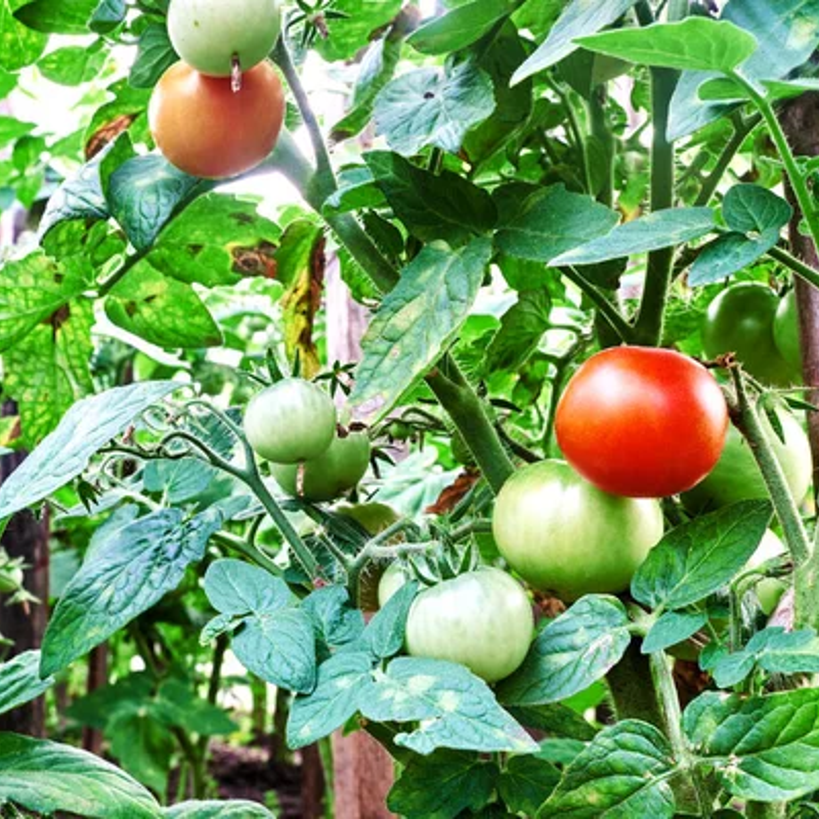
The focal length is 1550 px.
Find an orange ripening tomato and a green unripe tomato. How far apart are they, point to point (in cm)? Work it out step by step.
Orange ripening tomato: at (641, 422), depth ≈ 59.4 cm
Green unripe tomato: at (572, 531), depth ≈ 63.0 cm
Gap across the image ≈ 4.9 cm
Depth gap = 63.0 - 59.4 = 3.6 cm
Distance = sqrt(gap across the image^2 + depth gap^2) = sqrt(4.9^2 + 3.6^2) = 6.1 cm
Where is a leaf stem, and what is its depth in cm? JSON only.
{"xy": [797, 187], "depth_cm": 54.6}
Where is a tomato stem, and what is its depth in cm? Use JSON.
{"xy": [768, 467], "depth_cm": 60.8}
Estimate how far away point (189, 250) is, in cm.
85.2
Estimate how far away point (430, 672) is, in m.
0.576
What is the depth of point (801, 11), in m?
0.538
